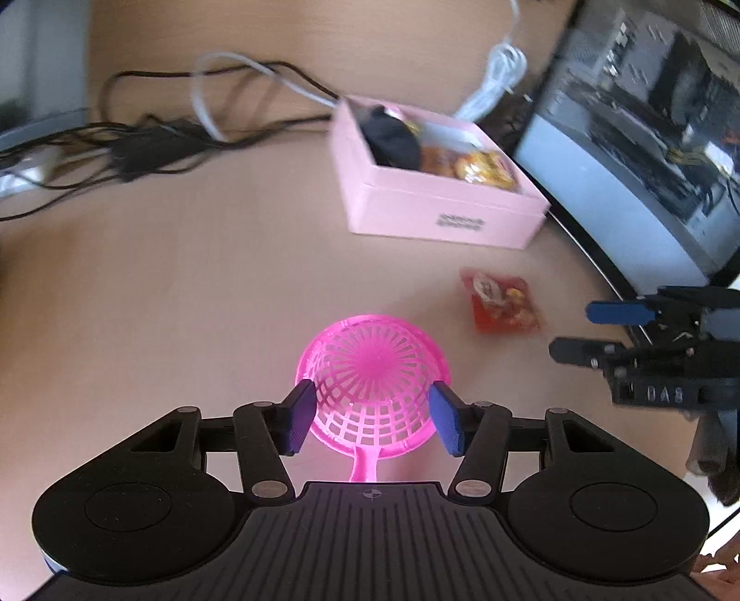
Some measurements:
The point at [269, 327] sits 8.4 inches from the camera.
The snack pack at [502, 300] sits 11.3 inches from the camera.
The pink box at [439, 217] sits 11.9 inches from the camera.
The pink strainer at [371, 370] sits 5.8 inches from the camera.
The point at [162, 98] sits 11.8 inches from the camera.
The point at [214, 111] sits 13.5 inches from the camera.
